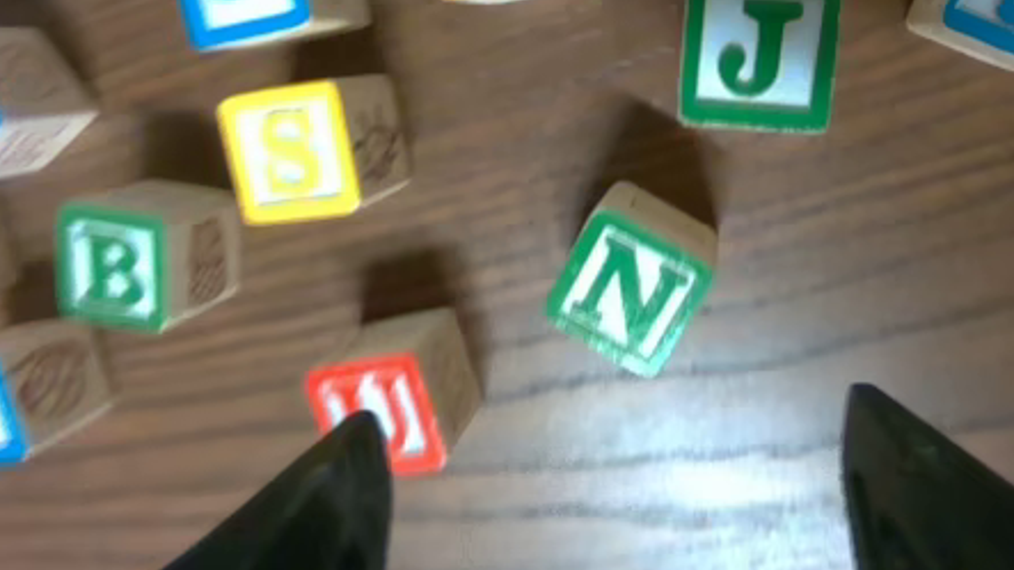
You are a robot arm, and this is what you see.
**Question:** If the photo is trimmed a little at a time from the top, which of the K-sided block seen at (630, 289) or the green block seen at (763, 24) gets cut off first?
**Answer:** The green block

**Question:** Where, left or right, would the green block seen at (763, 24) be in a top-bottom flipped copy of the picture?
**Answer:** Right

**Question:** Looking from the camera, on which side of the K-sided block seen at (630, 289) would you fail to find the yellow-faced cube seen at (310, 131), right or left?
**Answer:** Right

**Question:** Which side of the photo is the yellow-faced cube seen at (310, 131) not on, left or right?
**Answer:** Right

